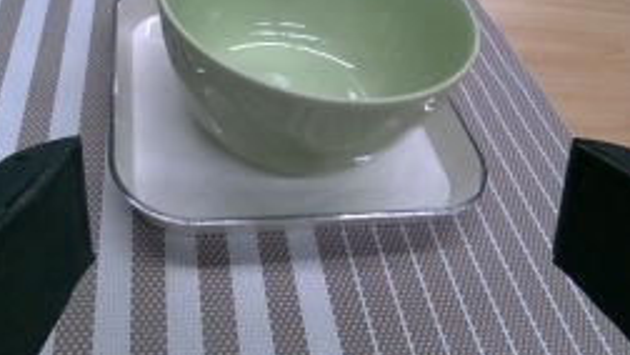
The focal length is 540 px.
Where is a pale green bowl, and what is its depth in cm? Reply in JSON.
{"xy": [321, 28], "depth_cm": 26.3}
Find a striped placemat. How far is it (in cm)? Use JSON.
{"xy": [416, 326], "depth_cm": 19.0}
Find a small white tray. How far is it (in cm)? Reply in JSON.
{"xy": [196, 188], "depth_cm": 21.1}
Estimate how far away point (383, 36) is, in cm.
24.8
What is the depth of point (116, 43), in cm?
23.7
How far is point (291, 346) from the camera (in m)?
0.176
